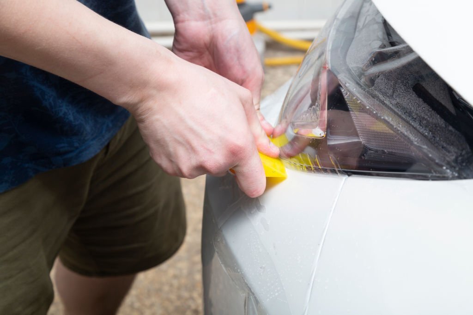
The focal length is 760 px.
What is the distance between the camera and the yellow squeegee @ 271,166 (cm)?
69.2 cm.
